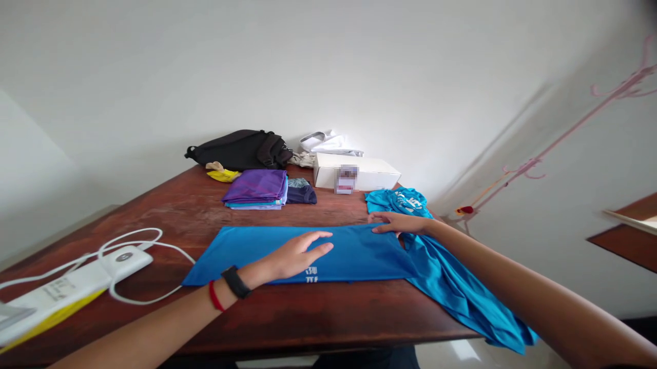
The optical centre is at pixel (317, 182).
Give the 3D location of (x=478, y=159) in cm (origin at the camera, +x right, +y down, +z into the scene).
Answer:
(120.6, -22.8, 118.7)

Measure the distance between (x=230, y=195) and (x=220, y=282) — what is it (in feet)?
1.009

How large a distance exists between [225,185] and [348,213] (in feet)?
1.557

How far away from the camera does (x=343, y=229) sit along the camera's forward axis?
41.4cm

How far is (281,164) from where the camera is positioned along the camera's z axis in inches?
26.38

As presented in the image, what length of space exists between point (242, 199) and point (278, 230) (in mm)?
160

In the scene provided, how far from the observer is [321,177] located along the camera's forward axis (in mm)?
630

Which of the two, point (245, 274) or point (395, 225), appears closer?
point (245, 274)

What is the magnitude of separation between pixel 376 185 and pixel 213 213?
1.943ft

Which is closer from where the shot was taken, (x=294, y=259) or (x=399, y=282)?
(x=294, y=259)

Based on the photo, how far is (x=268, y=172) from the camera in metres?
0.624

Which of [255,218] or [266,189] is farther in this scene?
[266,189]

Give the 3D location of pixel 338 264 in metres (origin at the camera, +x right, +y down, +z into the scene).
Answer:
(0.045, 0.236, 0.344)

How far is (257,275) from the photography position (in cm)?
23.5

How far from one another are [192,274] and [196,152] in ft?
2.036

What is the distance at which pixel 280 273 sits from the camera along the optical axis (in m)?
0.246

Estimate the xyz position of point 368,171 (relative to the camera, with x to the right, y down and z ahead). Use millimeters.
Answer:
(201, -58, 635)

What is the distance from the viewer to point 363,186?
63.7 cm

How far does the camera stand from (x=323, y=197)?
61.7 centimetres

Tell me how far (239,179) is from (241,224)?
0.666 feet

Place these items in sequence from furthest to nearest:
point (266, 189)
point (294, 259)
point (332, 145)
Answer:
point (332, 145)
point (266, 189)
point (294, 259)

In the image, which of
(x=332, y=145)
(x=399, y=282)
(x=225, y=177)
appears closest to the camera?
(x=399, y=282)

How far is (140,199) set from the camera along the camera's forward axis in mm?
496
